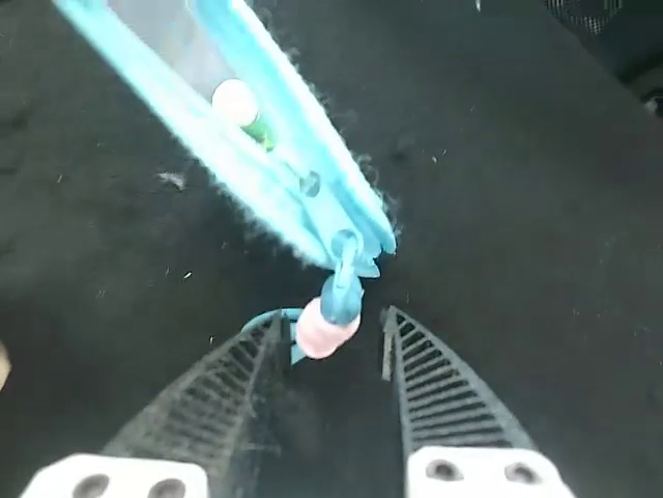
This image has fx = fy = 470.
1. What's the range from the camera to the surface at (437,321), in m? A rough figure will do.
0.29 m
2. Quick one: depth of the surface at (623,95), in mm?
370 mm
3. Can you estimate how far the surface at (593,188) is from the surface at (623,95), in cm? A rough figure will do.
9 cm
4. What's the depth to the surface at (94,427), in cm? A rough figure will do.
23 cm
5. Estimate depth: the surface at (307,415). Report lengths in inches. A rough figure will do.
10 in
